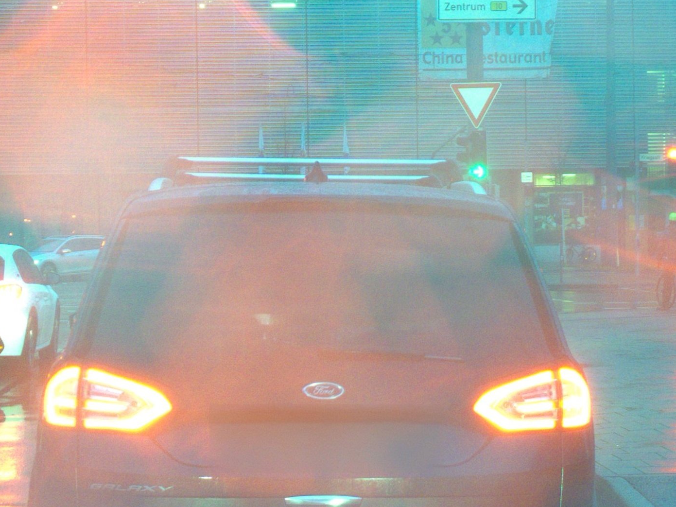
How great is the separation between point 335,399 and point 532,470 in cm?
60

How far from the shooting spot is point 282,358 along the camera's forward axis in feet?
15.6

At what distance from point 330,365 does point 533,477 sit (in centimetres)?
66

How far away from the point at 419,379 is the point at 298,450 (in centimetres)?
40

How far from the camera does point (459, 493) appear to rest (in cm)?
474

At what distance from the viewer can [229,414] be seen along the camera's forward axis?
476 cm

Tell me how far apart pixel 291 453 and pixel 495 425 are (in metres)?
0.60

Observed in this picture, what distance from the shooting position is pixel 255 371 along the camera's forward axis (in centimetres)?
477

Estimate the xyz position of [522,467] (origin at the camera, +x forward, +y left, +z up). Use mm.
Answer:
(4739, -526, -608)

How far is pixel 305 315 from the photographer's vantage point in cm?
478

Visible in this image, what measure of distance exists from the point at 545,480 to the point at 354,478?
21.9 inches

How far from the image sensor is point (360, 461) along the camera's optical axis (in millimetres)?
4691

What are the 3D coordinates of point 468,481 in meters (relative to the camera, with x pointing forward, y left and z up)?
(4.70, -0.37, -0.64)

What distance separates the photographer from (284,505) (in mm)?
4704

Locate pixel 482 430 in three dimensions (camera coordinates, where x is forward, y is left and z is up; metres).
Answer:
(4.76, -0.41, -0.50)

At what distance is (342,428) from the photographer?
4.72 m

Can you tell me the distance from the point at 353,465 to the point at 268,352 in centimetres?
40

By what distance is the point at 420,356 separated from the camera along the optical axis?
478 cm
